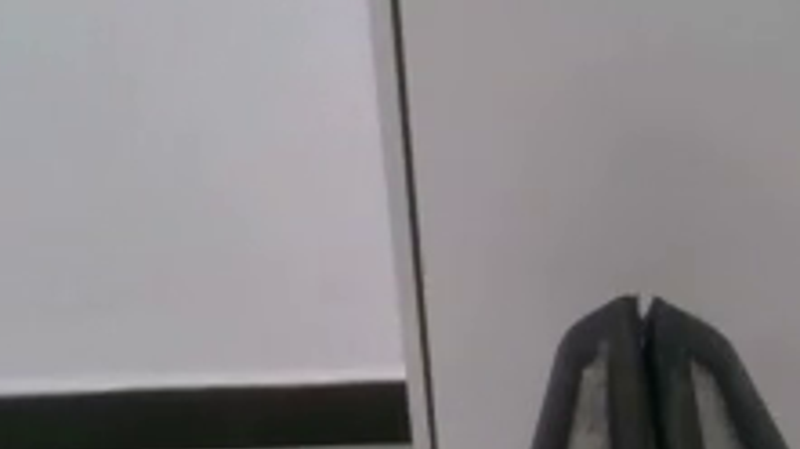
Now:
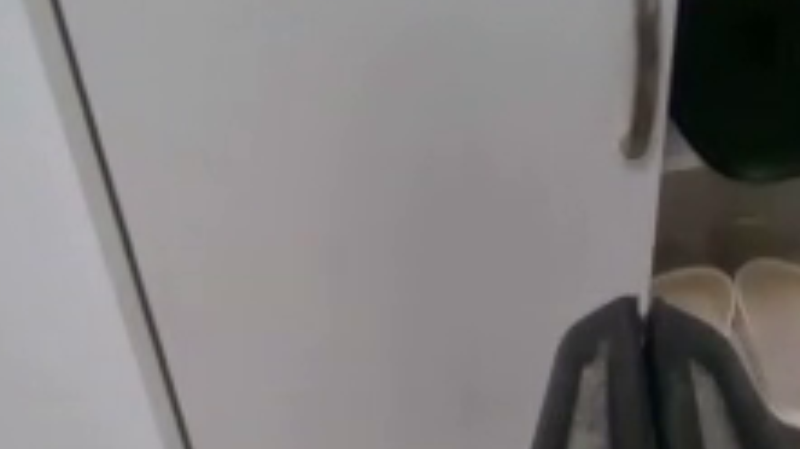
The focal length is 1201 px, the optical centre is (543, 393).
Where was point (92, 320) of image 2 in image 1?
[319, 105]
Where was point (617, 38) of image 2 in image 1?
out of view
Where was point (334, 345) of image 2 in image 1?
[603, 45]
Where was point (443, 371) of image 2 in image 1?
[716, 106]
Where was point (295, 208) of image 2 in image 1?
out of view
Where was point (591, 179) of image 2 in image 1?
out of view
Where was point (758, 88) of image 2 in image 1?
out of view
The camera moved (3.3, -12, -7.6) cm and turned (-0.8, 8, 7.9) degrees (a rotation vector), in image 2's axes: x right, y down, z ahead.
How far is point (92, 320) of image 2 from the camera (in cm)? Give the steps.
In image 1: (319, 105)
Lens distortion: small
With the camera's turn undone = (319, 105) rotated by (0.8, -8, -7.9) degrees = (98, 122)
Shift in y = 122 - 320 = -198 px
Pixels from centre = 122 - 393 = -271 px
Depth = (focal length × move down - pixels from centre × move ahead) / shift = (1201 × (-12) - (-271) × (-7.6)) / (-198) = (-14412 - 2059.6) / (-198) = -16471.6 / (-198) = 83.2 cm
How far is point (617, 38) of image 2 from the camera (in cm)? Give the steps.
In image 1: out of view, so can't triangulate
Depth ≈ 47.6 cm
